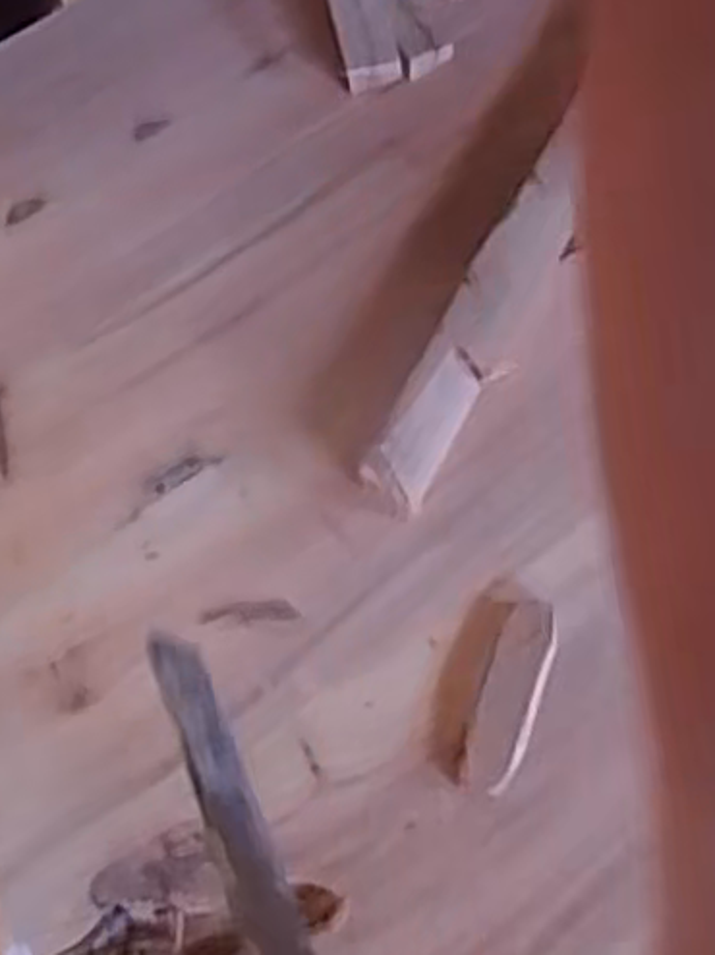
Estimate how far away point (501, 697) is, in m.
0.369
